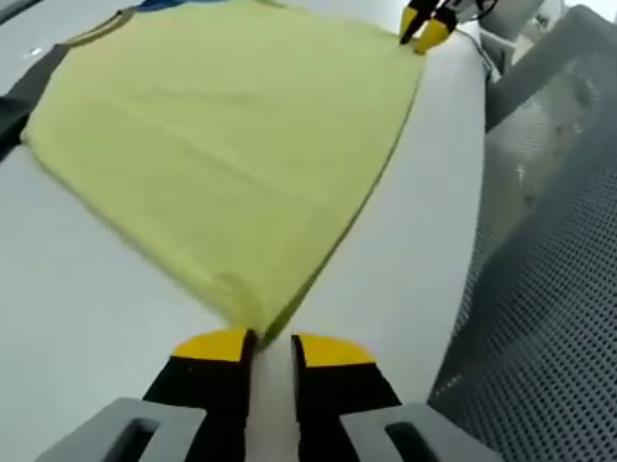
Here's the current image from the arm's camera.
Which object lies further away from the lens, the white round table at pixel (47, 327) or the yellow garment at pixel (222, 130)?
the yellow garment

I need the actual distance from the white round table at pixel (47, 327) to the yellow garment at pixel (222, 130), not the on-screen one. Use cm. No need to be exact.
17 centimetres

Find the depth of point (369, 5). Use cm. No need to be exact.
40 centimetres

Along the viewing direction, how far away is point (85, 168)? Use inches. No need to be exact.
6 inches

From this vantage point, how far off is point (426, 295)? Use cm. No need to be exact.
15 centimetres

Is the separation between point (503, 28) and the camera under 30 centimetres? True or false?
false

